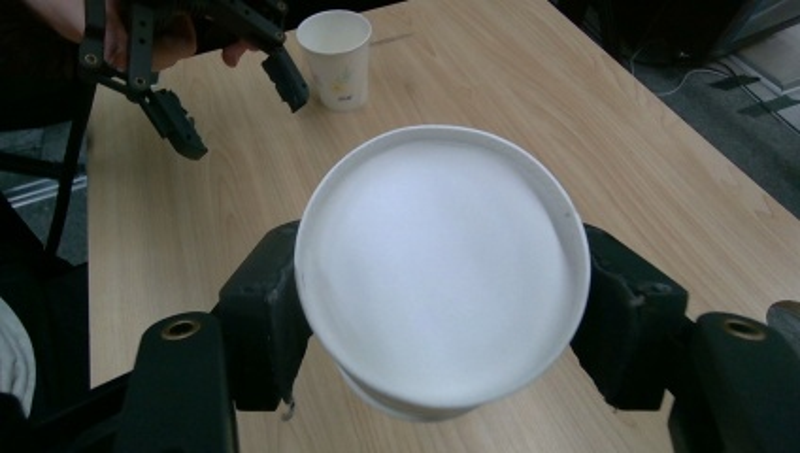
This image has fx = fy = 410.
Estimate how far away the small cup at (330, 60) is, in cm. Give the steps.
Physical span: about 6.3 cm
Edges: (304, 60), (368, 60)
Apparent span = 368 - 304 = 64 px
Distance = focal length * physical span / apparent span = 410 * 6.3 / 64 = 40.4 cm
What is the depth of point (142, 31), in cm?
22.5
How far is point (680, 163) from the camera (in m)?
0.406
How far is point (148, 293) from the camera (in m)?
0.342
